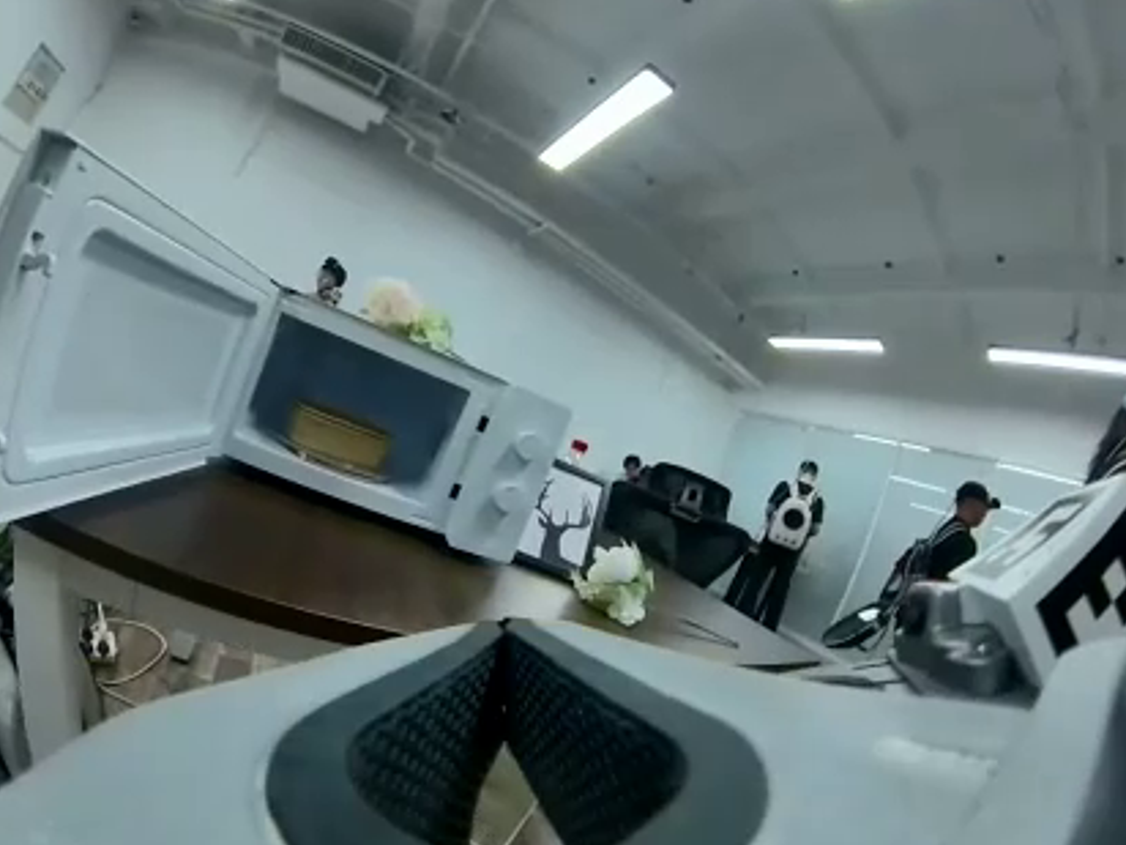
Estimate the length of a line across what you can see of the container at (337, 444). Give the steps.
Actual span: about 15.1 cm
Edge pixels: (291, 425), (387, 457)
Apparent span = sqrt((387 - 291)^2 + (457 - 425)^2) = 101 px
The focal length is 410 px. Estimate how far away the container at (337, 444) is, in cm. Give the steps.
Depth = focal length * actual span / apparent span = 410 * 15.1 / 101 = 61.3 cm
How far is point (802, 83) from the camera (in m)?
1.944
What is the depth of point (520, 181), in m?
3.480
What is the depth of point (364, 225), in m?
3.373
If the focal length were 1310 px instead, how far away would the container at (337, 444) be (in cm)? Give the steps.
Depth = focal length * actual span / apparent span = 1310 * 15.1 / 101 = 195.9 cm
